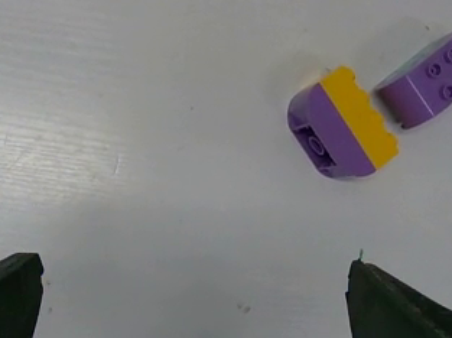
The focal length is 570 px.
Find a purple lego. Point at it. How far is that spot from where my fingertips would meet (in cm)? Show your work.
Where the fingertips would meet: at (190, 271), depth: about 14.9 cm
Purple lego: at (442, 71), depth: about 33.8 cm
Forward = object depth - fingertip depth = 33.8 - 14.9 = 18.9 cm
Right of the fingertips: about 14.3 cm
Down from the fingertips: about -9.8 cm
Straight-line distance = sqrt(forward^2 + right^2 + down^2) = sqrt(18.9^2 + 14.3^2 + (-9.8)^2) = 25.6 cm
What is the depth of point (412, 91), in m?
0.34
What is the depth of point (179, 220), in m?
0.34
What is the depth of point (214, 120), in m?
0.34
